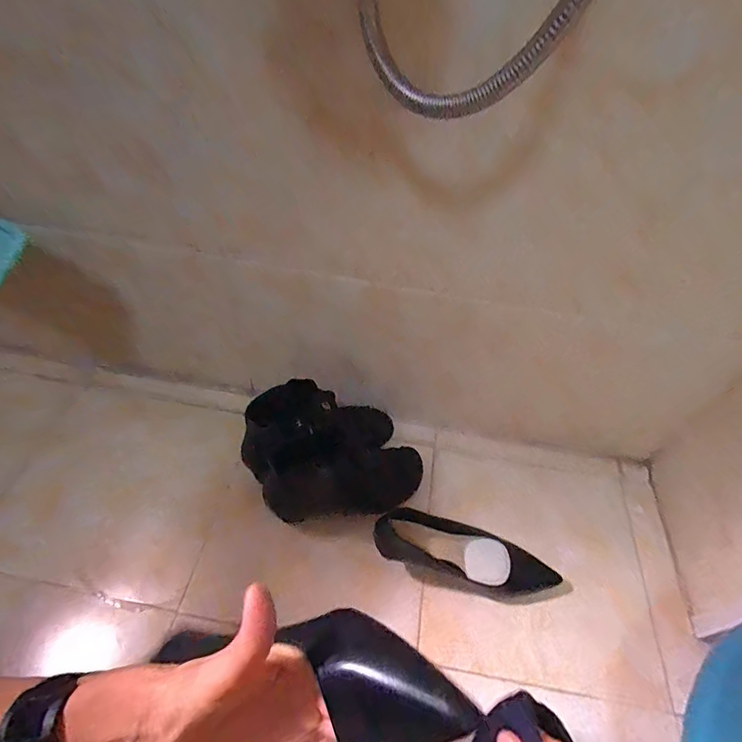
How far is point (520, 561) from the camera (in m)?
0.529
